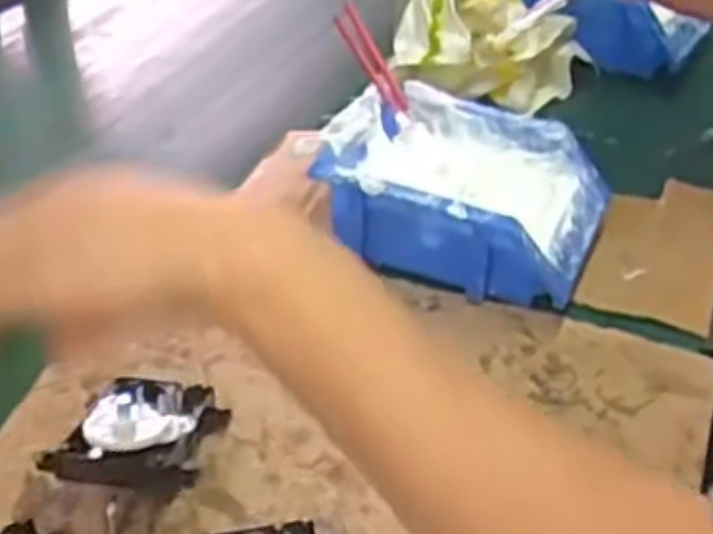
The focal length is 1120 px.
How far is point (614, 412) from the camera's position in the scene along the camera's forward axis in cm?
68.0

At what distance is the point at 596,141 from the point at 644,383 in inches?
12.61

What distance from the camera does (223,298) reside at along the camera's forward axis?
1.450 feet

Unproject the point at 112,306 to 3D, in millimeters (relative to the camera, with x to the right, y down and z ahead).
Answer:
(-102, 16, 473)

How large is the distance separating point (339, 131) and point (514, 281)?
0.160m

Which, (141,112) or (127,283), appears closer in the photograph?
(127,283)

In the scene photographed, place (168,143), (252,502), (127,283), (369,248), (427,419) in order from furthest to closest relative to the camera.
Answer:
(168,143)
(369,248)
(252,502)
(127,283)
(427,419)

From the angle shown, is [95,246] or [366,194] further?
[366,194]

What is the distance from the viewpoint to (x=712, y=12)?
2.691 ft

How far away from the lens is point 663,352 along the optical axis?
2.338 ft

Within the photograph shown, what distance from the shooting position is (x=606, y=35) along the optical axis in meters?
1.015

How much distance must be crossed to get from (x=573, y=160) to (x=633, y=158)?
160 millimetres

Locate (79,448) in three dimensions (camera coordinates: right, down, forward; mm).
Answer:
(-145, 95, 593)

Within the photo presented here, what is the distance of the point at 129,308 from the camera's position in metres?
0.474

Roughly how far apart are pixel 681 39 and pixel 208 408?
0.594 metres

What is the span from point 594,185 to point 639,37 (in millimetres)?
270

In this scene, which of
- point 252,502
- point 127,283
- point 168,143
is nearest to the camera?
point 127,283

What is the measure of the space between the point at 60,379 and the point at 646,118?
0.574 m

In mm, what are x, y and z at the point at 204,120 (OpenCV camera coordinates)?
(-131, -127, 969)

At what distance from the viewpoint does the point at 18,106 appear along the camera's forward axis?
1083 mm

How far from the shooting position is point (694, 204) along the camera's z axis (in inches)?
33.03

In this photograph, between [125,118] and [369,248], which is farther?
[125,118]

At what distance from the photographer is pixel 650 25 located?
0.990m
